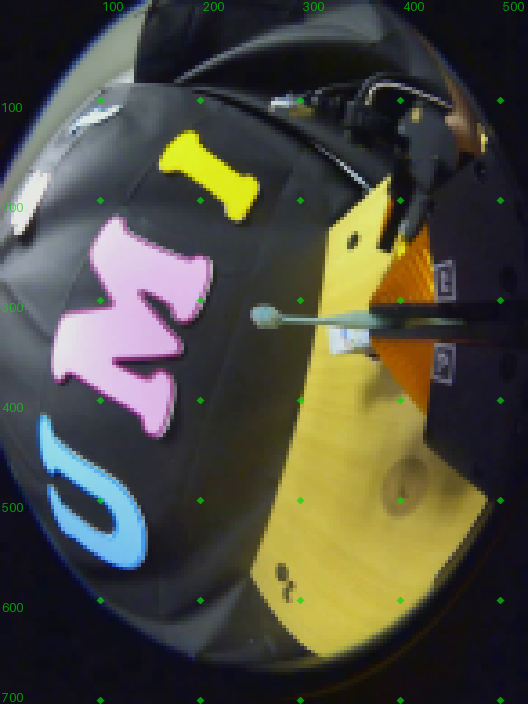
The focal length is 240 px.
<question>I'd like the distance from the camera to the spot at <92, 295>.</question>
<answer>Roughly 322 mm</answer>
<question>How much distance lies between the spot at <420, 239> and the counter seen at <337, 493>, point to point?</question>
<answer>Roughly 409 mm</answer>
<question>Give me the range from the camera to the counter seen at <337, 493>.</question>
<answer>Roughly 341 mm</answer>
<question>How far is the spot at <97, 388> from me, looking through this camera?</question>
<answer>Roughly 313 mm</answer>
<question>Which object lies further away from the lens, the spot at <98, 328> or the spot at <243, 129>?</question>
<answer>The spot at <243, 129></answer>
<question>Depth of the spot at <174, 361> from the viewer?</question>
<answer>Roughly 407 mm</answer>
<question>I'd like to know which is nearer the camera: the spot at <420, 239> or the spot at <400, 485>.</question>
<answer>The spot at <420, 239></answer>
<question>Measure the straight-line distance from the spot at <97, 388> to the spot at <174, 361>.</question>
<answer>Roughly 181 mm</answer>
